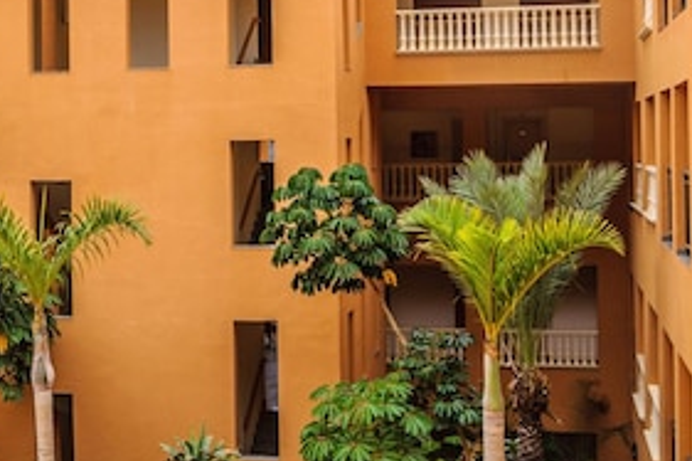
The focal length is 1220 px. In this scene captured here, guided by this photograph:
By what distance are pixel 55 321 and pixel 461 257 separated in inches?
312

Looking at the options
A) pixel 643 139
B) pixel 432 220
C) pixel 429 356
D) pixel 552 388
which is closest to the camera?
pixel 432 220

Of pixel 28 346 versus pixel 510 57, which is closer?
pixel 28 346

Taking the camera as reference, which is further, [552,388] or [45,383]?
[552,388]

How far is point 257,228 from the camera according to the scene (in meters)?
21.8

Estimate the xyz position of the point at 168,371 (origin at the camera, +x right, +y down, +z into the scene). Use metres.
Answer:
(-2.70, 2.14, 18.65)

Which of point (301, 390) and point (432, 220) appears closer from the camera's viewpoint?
point (432, 220)

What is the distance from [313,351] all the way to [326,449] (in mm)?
4151

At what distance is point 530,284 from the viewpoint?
13.1 m

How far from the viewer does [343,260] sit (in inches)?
611

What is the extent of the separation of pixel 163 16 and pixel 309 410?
321 inches

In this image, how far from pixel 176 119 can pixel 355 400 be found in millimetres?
5959

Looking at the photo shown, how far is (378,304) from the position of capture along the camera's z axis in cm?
2234

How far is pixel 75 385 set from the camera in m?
18.8

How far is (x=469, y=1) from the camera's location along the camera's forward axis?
23.7 meters

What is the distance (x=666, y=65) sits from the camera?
52.4 ft

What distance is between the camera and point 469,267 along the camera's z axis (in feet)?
43.0

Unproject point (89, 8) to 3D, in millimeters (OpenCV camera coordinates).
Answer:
(-3996, -3464, 18683)

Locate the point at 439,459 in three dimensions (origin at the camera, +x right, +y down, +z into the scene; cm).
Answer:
(106, 267, 1494)

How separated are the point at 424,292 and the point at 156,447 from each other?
873 cm

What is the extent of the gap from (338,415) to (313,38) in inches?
246

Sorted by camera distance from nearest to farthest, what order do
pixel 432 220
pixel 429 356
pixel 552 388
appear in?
pixel 432 220 < pixel 429 356 < pixel 552 388

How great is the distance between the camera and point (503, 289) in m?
13.1
